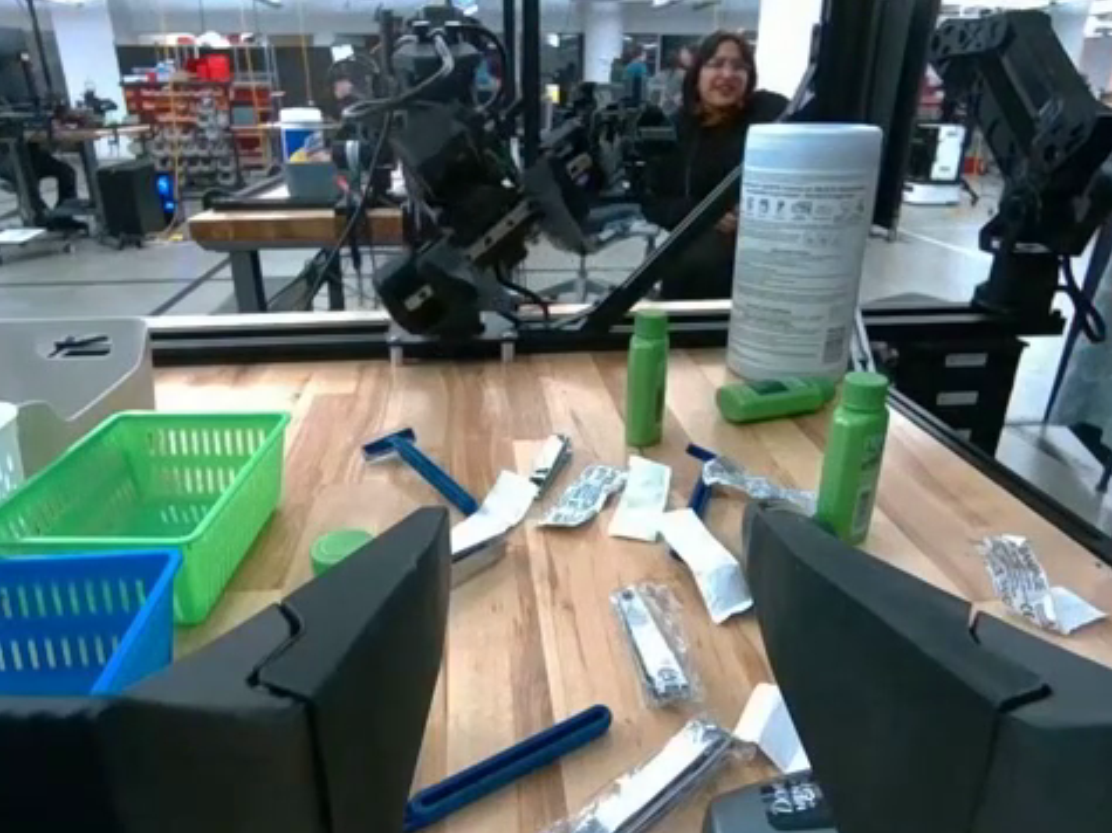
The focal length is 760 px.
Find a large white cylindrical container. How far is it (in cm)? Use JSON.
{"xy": [811, 162], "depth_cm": 60.5}
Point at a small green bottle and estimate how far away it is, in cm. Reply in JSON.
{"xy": [857, 427], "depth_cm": 40.0}
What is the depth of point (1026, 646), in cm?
6.7
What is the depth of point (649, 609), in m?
0.374
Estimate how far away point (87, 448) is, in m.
0.441
